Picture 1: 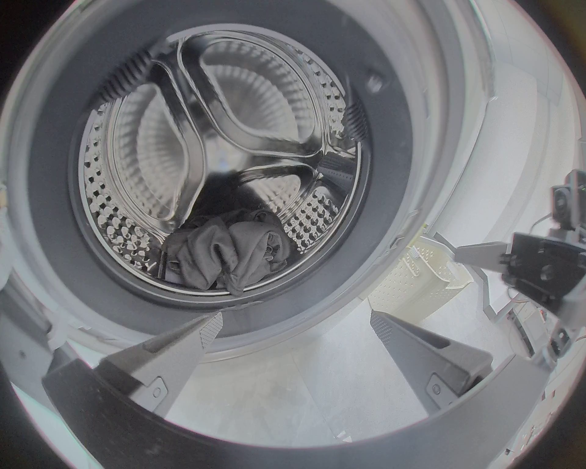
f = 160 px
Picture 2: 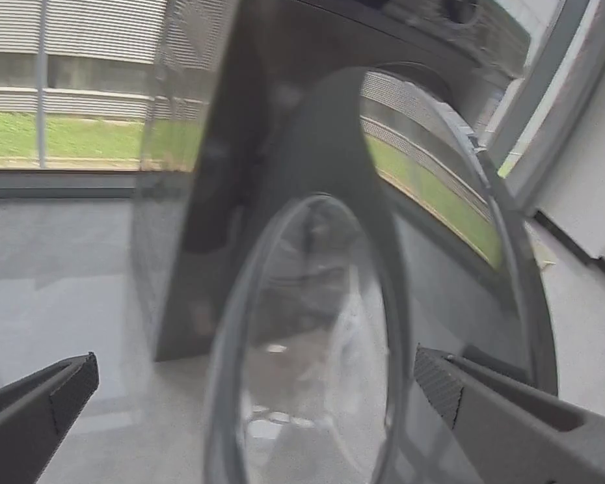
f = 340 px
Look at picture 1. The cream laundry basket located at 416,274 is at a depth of 0.442m.
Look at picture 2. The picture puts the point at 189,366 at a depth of 0.702m.
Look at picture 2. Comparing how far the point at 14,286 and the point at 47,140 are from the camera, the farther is the point at 47,140.
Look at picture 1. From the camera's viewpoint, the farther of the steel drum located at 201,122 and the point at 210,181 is the point at 210,181.
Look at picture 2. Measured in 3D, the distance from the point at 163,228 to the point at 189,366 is 0.366m.
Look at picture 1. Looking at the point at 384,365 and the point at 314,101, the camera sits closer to the point at 314,101.
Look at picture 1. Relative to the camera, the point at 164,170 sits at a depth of 0.245m.
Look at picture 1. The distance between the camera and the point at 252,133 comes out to 0.284m.
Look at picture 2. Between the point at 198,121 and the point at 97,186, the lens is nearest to the point at 198,121.
